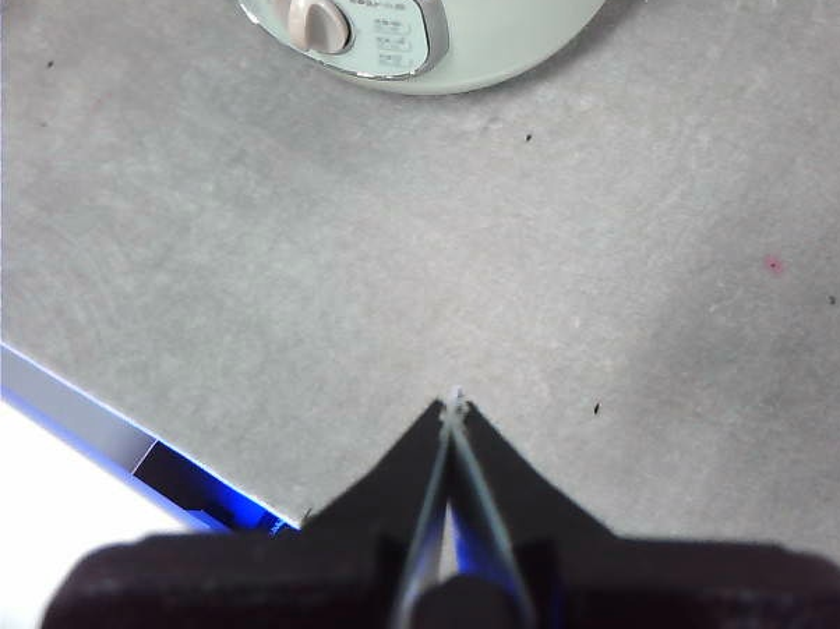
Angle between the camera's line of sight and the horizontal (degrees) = 77
